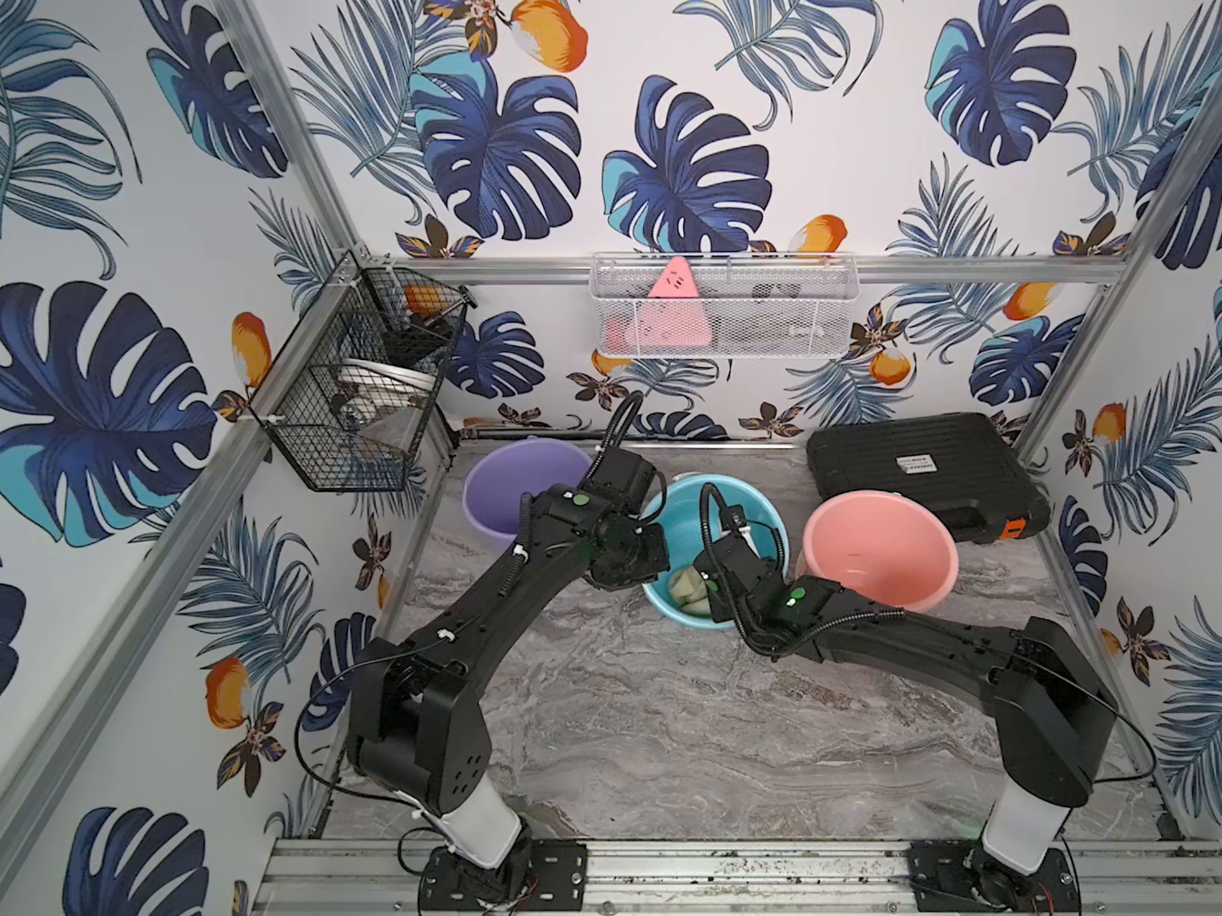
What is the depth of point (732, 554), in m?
0.660
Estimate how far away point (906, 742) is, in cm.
87.5
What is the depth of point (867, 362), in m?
1.111
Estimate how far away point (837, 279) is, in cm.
94.3
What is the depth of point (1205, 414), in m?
0.813
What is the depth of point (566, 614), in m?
1.002
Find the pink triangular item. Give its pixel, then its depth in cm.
(673, 317), 89.0 cm
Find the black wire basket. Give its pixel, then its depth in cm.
(350, 401), 85.0 cm
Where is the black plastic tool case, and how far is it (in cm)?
(967, 467), 111.5 cm
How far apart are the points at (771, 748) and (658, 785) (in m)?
0.167
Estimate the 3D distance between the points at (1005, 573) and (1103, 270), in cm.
50.6
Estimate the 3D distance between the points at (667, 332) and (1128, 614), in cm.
84.8
